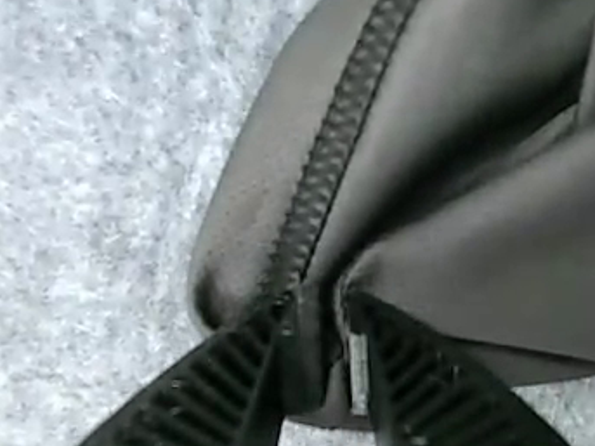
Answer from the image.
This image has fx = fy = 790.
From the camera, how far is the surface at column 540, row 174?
The camera depth at the surface at column 540, row 174 is 124 millimetres.
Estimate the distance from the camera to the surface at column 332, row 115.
The camera depth at the surface at column 332, row 115 is 127 millimetres.
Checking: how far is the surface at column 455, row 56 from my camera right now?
The distance between the lens and the surface at column 455, row 56 is 120 millimetres.
